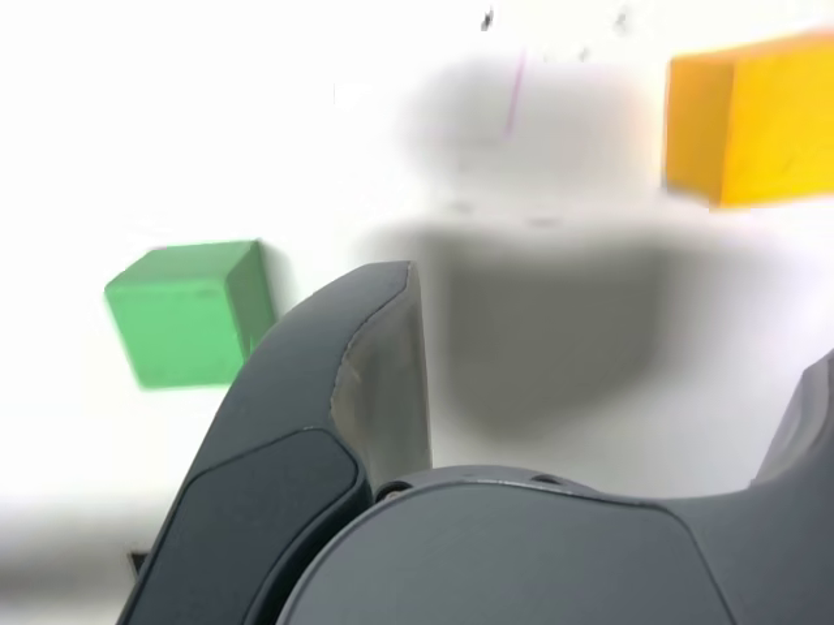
The nearer to the camera, of the yellow cube @ (755, 120) and the green cube @ (190, 314), is the yellow cube.
Edge to edge, the green cube @ (190, 314) spans 5.4cm.
